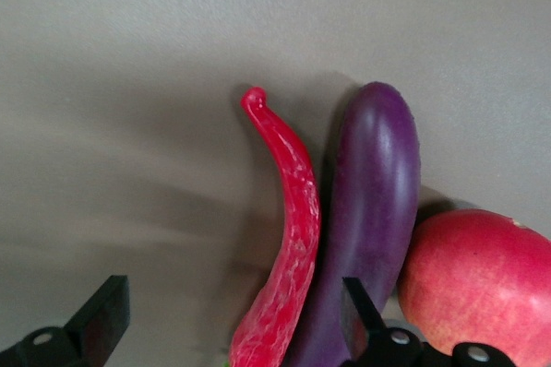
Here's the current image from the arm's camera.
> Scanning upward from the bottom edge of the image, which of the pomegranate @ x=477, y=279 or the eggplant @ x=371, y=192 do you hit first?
the pomegranate
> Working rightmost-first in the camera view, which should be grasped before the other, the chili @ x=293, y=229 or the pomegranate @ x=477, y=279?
the pomegranate
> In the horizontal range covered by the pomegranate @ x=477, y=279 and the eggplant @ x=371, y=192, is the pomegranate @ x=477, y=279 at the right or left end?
right
